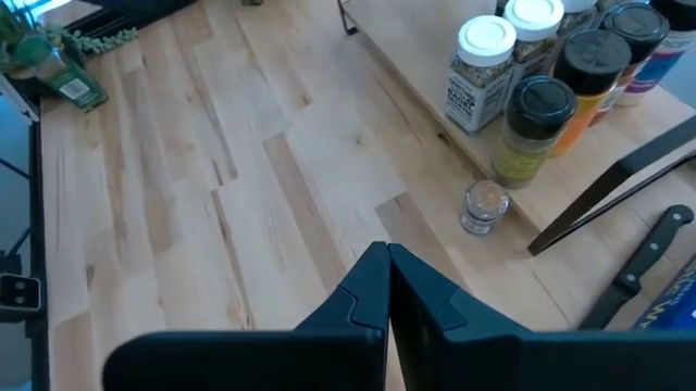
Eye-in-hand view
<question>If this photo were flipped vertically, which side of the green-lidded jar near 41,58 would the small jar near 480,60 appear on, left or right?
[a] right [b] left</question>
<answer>a</answer>
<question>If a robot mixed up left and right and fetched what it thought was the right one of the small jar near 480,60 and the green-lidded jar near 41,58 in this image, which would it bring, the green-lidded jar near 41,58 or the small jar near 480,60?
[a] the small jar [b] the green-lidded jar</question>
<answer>b</answer>
